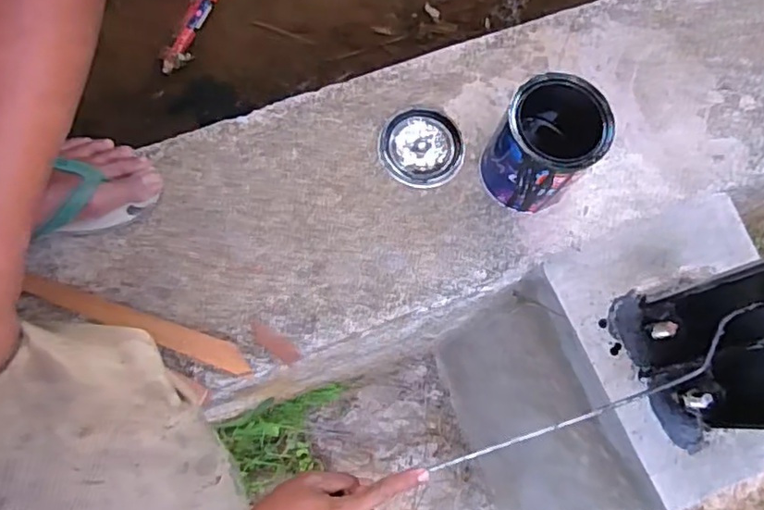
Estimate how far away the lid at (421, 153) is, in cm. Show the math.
Edge pixels: (378, 149), (464, 149)
Real size ≈ 10.4 cm
Size in the image = 464 − 378 = 86 px
Focal length ≈ 600 px
Distance = focal length × real size / size in the image = 600 × 10.4 / 86 = 72.6 cm
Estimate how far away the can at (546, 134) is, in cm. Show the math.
Edge pixels: (489, 196), (598, 89)
Real size ≈ 16.9 cm
Size in the image = √((598 − 489)² + (196 − 89)²) = 153 px
Distance = focal length × real size / size in the image = 600 × 16.9 / 153 = 66.3 cm
